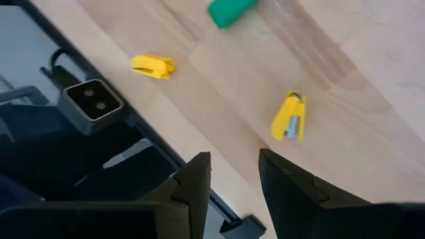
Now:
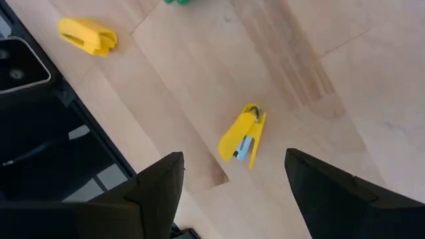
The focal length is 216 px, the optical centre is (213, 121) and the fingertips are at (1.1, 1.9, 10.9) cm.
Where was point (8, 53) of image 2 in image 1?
[93, 91]
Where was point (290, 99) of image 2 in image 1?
[322, 81]
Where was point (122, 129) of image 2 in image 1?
[181, 135]
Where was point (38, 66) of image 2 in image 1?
[112, 98]
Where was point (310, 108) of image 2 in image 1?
[339, 85]
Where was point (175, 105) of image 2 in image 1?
[226, 105]
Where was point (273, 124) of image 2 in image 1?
[312, 103]
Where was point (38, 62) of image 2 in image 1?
[112, 95]
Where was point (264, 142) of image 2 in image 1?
[308, 118]
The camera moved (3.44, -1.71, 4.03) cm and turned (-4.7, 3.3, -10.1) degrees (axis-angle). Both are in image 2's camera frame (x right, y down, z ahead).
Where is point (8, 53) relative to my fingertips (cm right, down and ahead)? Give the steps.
In image 1: (93, 91)
Lens distortion: small
Corrected for the turn = (93, 91) rotated by (4.7, -3.3, 10.1) degrees = (83, 48)
Disparity in x = 83 - 8 = 75 px
Pixels from centre = 83 - 213 = -130 px
Depth = (focal length * move right - pixels from centre * move ahead) / disparity = (216 * 3.44 - (-130) * 4.03) / 75 = (743.04 - (-523.9)) / 75 = 1266.94 / 75 = 16.9 cm
Right of the camera: about -16.3 cm
Down from the camera: about -5.4 cm
From the fingertips = (right, down, depth) - fingertips = (-16.3, -5.4, 16.9) - (1.1, 1.9, 10.9) = (-17.4, -7.3, 6.0) cm
Is that point where the fingertips would close? no
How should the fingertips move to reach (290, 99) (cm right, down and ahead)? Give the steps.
In image 1: (322, 81)
Lens distortion: small
Corrected for the turn = (322, 81) rotated by (4.7, -3.3, 10.1) degrees = (315, 82)
Disparity in x = 315 - 290 = 25 px
Pixels from centre = 315 - 213 = 102 px
Depth = (focal length * move right - pixels from centre * move ahead) / disparity = (216 * 3.44 - 102 * 4.03) / 25 = (743.04 - 411.06) / 25 = 331.98 / 25 = 13.3 cm
Right of the camera = (x - centre x) * depth / focal length = (290 - 213) * 13.3 / 216 = 4.7 cm
Down from the camera = (y - centre y) * depth / focal length = (99 - 121) * 13.3 / 216 = -1.4 cm
From the fingertips = (right, down, depth) - fingertips = (4.7, -1.4, 13.3) - (1.1, 1.9, 10.9) = (3.6, -3.3, 2.4) cm
Is that point where the fingertips would close? no
